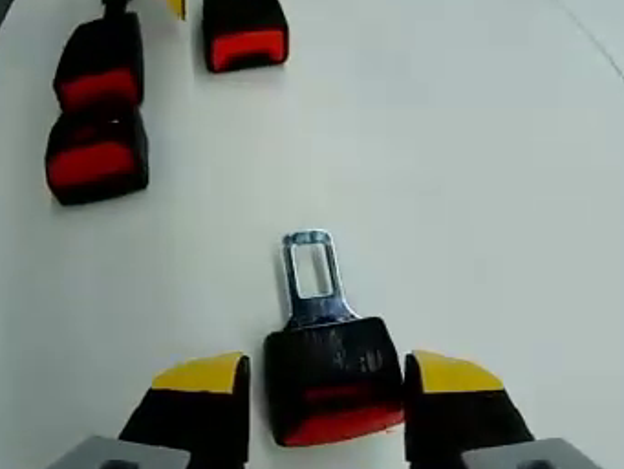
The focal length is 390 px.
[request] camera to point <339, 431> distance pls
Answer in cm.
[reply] 12.5 cm.
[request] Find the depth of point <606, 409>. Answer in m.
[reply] 0.160 m.
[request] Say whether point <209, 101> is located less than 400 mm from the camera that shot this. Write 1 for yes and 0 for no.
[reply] 1
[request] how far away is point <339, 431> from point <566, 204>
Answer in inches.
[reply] 7.9 in.
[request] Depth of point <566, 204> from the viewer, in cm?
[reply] 21.5 cm.
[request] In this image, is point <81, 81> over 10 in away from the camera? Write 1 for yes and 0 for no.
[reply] 0
